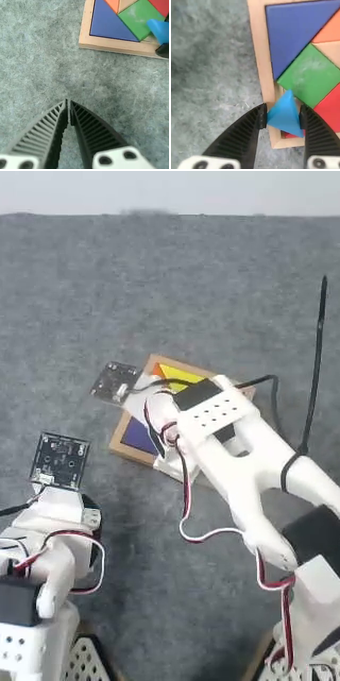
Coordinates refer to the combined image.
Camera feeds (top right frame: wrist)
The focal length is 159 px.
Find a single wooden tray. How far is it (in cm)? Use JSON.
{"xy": [259, 52], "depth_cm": 11.2}
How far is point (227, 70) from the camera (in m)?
0.121
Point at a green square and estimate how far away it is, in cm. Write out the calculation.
Location: (311, 75)
Opposite edges: (295, 95), (328, 59)
Apparent size = sqrt((328 - 295)**2 + (95 - 59)**2) = 49 px
Actual size ~ 3.6 cm
Depth = focal length * actual size / apparent size = 159 * 3.6 / 49 = 11.7 cm
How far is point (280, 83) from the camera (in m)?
0.120
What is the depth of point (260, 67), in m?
0.115
